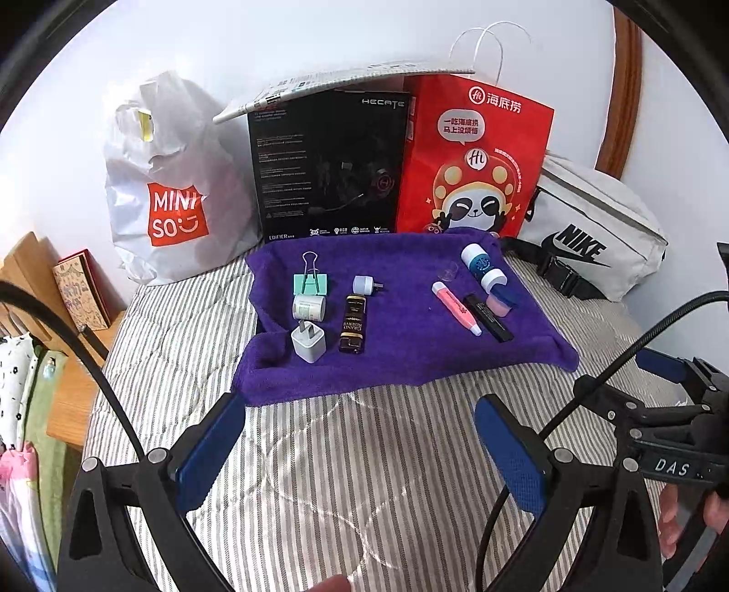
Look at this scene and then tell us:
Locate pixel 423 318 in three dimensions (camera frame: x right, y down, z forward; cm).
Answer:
(7.6, 0.4, 32.5)

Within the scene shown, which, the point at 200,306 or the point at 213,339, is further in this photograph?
the point at 200,306

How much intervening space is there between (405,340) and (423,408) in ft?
0.26

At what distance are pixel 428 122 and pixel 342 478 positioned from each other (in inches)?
16.15

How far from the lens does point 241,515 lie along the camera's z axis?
6.92 inches

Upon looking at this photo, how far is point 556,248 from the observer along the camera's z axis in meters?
0.40

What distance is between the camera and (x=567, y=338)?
1.032ft

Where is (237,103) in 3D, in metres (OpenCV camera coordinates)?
(-0.137, -0.239, 0.224)

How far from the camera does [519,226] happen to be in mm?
430

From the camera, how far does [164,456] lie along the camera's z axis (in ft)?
0.21

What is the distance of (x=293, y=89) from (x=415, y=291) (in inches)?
11.03

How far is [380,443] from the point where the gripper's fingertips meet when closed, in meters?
0.13

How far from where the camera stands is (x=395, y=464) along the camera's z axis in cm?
21.7

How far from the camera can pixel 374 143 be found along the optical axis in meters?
0.32

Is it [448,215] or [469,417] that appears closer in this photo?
[469,417]

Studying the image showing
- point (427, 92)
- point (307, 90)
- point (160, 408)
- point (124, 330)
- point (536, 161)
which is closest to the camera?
point (307, 90)

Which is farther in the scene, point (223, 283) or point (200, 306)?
point (223, 283)

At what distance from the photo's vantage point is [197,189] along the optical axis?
0.25 metres

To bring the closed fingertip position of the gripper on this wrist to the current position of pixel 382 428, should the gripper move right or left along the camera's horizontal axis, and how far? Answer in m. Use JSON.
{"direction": "right", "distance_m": 0.021}

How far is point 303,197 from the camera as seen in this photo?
37.0 centimetres

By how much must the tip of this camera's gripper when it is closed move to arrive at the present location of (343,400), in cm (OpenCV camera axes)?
(-1.5, 4.6, 12.8)

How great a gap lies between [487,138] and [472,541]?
476 mm

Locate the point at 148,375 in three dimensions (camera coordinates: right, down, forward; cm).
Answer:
(-25.0, 7.1, 25.6)

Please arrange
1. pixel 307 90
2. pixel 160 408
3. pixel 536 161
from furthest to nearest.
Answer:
pixel 536 161 > pixel 160 408 > pixel 307 90

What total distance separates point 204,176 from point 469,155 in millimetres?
350

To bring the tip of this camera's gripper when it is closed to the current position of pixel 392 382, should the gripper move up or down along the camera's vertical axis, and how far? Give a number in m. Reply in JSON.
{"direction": "down", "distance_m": 0.029}

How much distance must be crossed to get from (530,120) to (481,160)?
11.3cm
